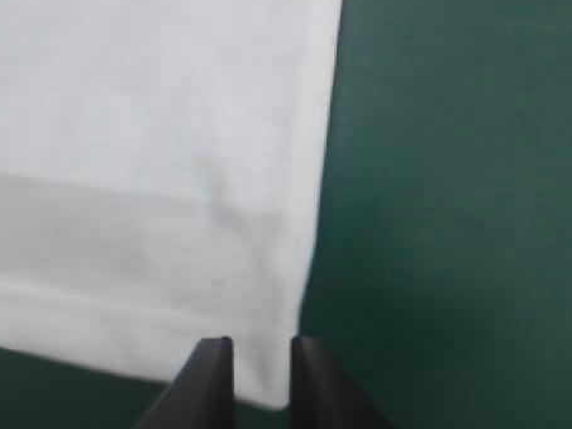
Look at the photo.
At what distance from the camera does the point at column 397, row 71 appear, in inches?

Roughly 7.3 inches.

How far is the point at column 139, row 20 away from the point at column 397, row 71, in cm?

roughly 7.8 centimeters

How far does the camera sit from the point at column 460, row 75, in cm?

It's 18.3 centimeters away.

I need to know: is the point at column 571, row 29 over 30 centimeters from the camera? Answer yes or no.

No

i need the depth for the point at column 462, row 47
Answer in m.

I'd say 0.183 meters.

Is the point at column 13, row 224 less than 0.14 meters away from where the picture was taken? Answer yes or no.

No

